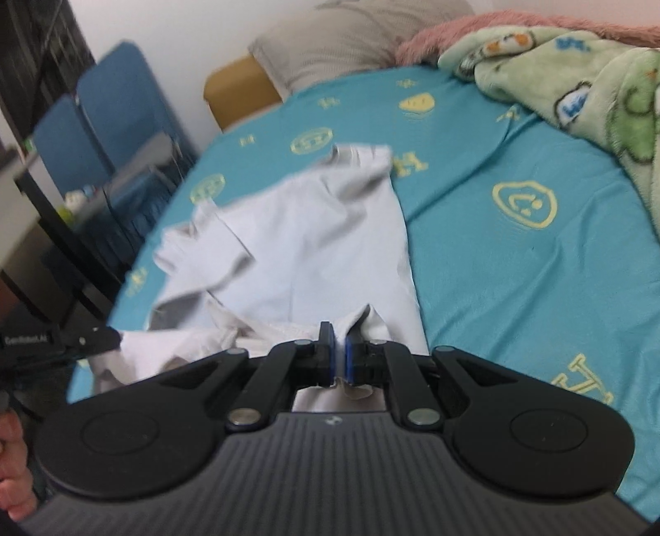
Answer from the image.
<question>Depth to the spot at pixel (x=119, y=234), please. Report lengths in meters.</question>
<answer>0.827 m.</answer>
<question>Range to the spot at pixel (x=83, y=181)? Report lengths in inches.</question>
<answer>39.7 in.</answer>
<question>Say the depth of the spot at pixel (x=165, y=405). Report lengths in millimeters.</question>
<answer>54 mm.</answer>
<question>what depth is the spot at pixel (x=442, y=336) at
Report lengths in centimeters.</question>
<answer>18.2 cm.</answer>
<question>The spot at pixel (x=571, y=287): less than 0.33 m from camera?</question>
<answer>Yes.</answer>
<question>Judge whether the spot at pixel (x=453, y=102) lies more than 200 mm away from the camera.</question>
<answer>Yes.</answer>
